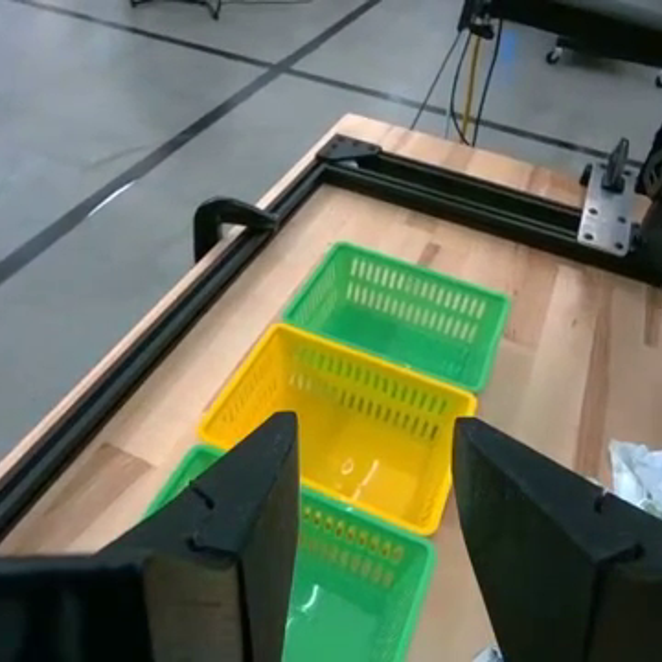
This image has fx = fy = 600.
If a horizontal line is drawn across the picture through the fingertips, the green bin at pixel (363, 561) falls below it.
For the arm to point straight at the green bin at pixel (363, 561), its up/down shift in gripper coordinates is 18.9 cm down.
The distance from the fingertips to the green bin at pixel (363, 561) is 26.6 cm.
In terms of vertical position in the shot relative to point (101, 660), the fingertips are further up.
